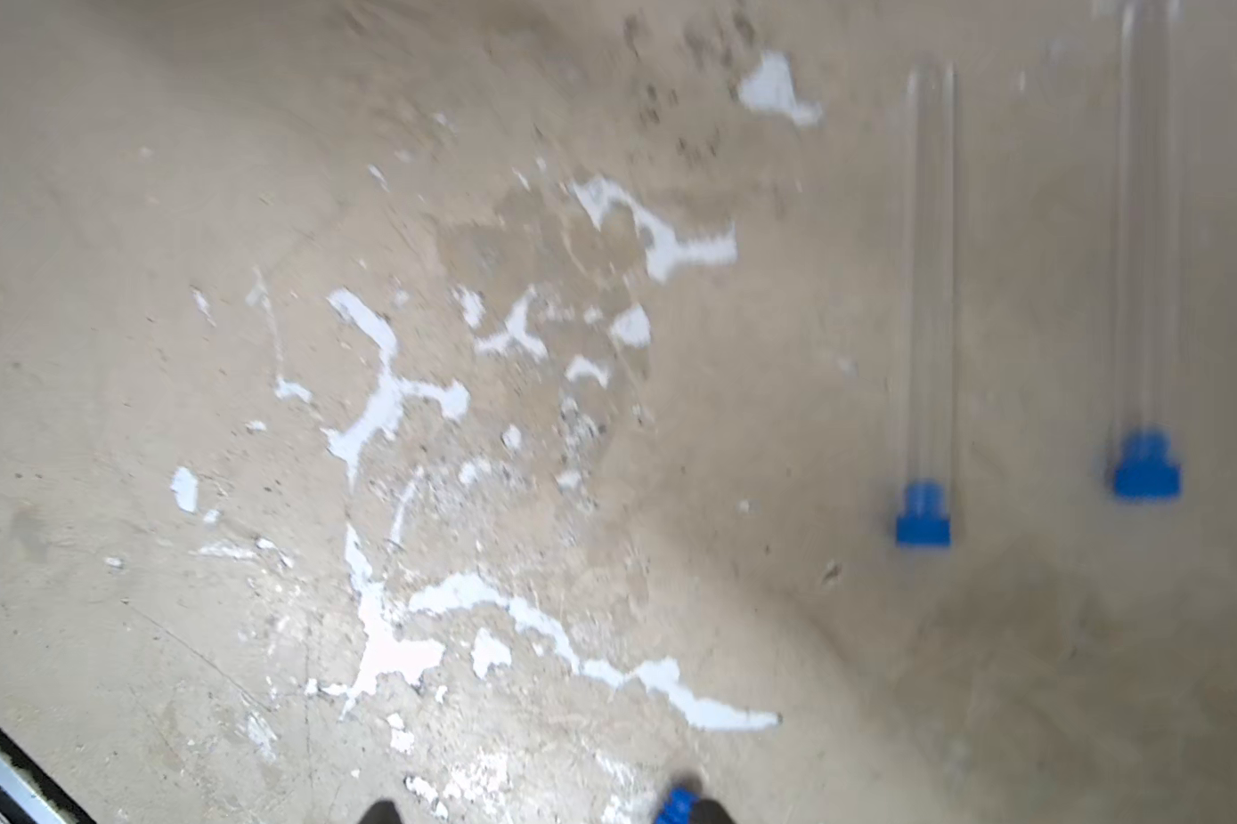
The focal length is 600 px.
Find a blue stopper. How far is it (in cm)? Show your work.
Position in the image: (921, 526)
Endpoints: (922, 480), (922, 546)
Size in pixels = 546 - 480 = 66 px
Actual size ≈ 2.1 cm
Depth = focal length × actual size / size in pixels = 600 × 2.1 / 66 = 19.1 cm
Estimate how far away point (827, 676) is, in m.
0.214
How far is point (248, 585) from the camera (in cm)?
24.3
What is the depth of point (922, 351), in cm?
21.4
